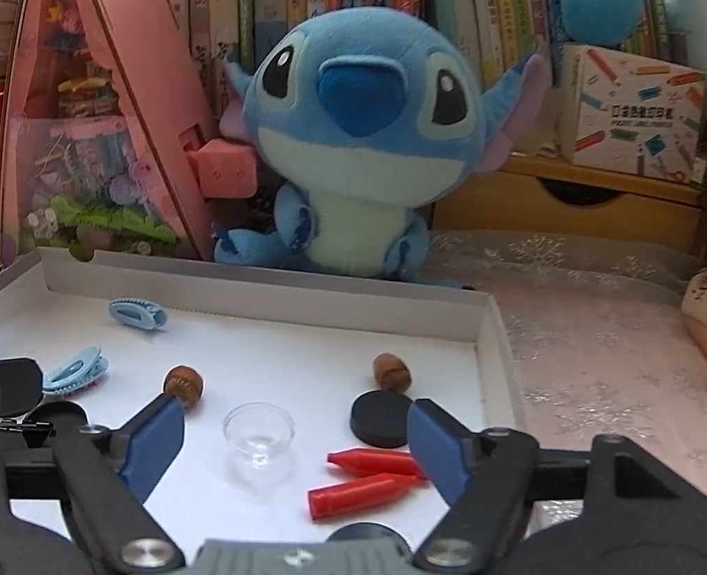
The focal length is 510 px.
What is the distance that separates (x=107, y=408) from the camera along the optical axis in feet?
0.753

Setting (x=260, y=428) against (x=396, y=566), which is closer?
(x=396, y=566)

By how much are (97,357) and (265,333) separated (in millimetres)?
99

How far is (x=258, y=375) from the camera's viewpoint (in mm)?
265

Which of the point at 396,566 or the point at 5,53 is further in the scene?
the point at 5,53

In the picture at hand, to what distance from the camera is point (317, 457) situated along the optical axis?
22.0 centimetres

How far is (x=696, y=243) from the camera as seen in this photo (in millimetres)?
368

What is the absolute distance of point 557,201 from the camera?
1.272ft

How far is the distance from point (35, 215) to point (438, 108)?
28.6 centimetres

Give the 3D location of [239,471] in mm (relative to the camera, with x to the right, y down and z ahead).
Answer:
(-47, 79, 209)

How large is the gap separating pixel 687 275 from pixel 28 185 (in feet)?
1.724

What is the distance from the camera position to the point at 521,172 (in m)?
0.384

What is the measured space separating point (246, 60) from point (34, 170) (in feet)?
0.644

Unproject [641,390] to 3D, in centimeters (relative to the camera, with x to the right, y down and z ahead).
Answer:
(17.4, 6.1, 27.2)

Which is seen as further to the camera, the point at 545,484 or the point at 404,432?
the point at 404,432

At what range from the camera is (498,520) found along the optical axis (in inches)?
2.59

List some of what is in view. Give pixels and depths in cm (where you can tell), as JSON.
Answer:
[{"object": "black puck", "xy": [380, 420], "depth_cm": 23.6}, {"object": "clear glass dish", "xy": [258, 432]}]

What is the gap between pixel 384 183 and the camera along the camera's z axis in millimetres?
291
